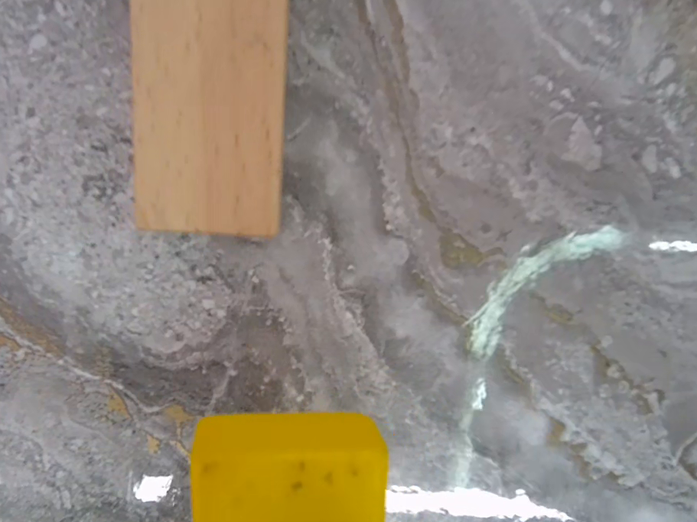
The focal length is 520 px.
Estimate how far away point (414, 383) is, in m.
0.127
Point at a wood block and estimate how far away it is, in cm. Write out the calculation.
Pixel: (210, 59)
Edge pixels: (131, 61), (286, 61)
Span in the image = 286 - 131 = 155 px
True span ≈ 2.9 cm
Distance from the camera = focal length × true span / span in the image = 520 × 2.9 / 155 = 9.7 cm
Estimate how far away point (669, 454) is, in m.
0.132
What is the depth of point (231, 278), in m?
0.121
